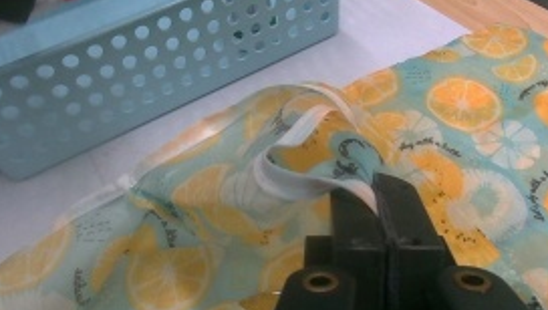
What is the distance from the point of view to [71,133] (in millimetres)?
309

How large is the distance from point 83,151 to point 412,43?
26.1 centimetres

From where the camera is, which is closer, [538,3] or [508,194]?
[508,194]

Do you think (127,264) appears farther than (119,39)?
No

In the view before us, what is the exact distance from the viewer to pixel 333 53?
35.5cm

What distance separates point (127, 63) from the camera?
0.969ft

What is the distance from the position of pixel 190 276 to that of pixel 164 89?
145 millimetres

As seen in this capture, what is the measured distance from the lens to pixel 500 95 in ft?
0.953

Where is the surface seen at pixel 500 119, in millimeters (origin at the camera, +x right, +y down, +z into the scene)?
(151, -24, 278)

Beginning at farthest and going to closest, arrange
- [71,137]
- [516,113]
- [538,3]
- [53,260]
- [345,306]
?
[538,3] → [71,137] → [516,113] → [53,260] → [345,306]

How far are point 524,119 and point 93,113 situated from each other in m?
0.285

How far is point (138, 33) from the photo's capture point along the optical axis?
0.285 metres

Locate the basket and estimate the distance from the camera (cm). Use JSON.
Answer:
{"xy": [154, 75], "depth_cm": 31.0}

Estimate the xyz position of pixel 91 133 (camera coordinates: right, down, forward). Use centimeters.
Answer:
(-12.2, -1.4, 31.7)

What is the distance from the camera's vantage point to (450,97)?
11.71 inches

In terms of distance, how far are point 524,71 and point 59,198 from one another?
1.089ft

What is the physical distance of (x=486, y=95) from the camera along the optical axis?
0.293 metres

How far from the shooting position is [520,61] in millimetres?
305
